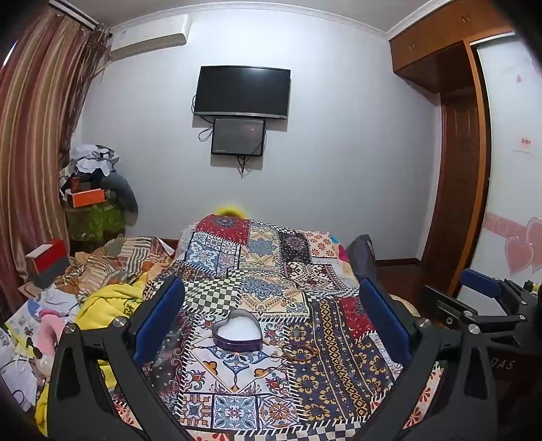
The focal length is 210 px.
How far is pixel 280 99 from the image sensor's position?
1433mm

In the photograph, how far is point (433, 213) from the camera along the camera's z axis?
179.6cm

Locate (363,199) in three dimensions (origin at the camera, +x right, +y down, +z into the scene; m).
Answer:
(0.840, -0.170, 1.776)

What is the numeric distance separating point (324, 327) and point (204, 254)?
0.527 meters

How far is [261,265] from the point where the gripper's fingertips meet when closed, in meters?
0.708

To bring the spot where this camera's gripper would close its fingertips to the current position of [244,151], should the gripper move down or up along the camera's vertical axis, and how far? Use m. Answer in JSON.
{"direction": "up", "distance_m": 0.540}

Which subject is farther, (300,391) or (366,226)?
(366,226)

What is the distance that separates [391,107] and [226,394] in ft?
7.393

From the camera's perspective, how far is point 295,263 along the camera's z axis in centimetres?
86.6

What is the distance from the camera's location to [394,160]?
169.6 centimetres

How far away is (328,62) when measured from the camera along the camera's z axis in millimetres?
1417

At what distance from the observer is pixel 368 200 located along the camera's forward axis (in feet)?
5.841

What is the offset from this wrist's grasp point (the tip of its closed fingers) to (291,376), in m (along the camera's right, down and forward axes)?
(0.036, 0.249, 0.165)

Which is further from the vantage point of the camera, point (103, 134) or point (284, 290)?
point (103, 134)

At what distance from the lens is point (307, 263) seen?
884 millimetres

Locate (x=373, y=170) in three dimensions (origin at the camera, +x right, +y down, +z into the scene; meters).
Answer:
(0.928, -0.436, 1.710)

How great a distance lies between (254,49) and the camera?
1.343 metres

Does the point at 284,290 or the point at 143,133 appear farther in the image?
the point at 143,133

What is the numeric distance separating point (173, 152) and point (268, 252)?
123.0 centimetres

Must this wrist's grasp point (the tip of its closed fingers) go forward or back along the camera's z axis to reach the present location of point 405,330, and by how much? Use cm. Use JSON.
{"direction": "back", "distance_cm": 6.8}

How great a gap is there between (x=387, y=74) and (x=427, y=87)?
60.1cm

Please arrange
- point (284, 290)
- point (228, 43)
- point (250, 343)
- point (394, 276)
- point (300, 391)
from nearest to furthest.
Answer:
1. point (300, 391)
2. point (250, 343)
3. point (284, 290)
4. point (228, 43)
5. point (394, 276)

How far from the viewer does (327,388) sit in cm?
26.2

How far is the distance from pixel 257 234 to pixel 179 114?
4.107 feet

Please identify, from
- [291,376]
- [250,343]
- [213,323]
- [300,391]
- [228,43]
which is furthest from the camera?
[228,43]

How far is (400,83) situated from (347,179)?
1.259 m

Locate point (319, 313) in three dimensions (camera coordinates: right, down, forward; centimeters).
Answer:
(11.7, 23.0, 46.1)
